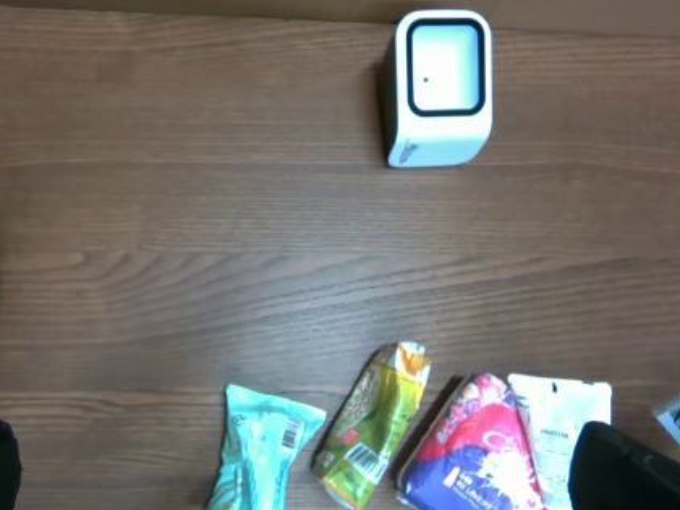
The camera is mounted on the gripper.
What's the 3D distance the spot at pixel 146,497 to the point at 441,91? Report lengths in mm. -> 434
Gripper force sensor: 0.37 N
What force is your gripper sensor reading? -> My gripper force sensor reads 0.37 N.
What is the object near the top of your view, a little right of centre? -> It's a white, box-like object with rounded corners and a dark-rimmed square on top.
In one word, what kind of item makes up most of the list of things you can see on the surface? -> Packets
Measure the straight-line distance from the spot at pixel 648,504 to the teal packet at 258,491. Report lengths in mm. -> 374
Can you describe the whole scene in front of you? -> I'm looking down at a brown wood-grain surface with several colourful packets lying along the lower part of the view. A white, box-like object with a dark-rimmed square on top stands near the top. Dark shapes, probably parts of my gripper, show at the lower left and lower right edges.
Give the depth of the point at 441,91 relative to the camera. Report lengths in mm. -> 483
